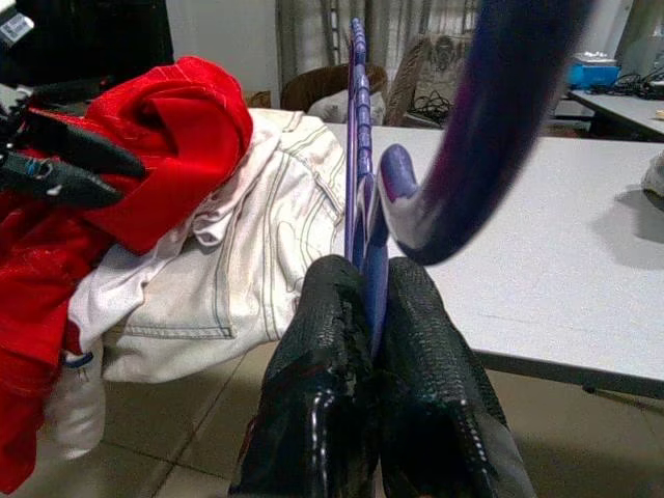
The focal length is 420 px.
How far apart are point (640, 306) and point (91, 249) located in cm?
42.9

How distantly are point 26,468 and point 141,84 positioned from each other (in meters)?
0.352

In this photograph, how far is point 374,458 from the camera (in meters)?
0.062

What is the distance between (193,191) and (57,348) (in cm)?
15.0

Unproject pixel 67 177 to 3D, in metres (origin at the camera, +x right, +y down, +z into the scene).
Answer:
(-0.166, -0.042, 0.262)

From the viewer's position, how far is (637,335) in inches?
11.42

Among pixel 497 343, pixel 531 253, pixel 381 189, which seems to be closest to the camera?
pixel 381 189

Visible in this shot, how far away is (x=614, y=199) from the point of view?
512mm

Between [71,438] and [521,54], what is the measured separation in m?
0.488

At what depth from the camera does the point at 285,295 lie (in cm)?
31.0

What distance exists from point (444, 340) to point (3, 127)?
0.304m

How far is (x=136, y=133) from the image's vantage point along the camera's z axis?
354 mm

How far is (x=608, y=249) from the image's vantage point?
401mm

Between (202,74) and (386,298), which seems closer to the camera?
(386,298)

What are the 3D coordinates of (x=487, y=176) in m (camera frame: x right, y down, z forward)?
(0.019, -0.008, 0.050)

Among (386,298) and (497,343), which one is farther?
(497,343)

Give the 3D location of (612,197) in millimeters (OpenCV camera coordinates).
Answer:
(351, -58, 519)

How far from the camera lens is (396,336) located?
6.7 centimetres

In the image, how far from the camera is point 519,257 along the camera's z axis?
387 mm

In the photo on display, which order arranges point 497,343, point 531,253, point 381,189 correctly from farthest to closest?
point 531,253 > point 497,343 > point 381,189

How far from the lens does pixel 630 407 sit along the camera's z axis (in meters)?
0.996

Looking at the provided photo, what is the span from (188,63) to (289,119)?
17.1 centimetres
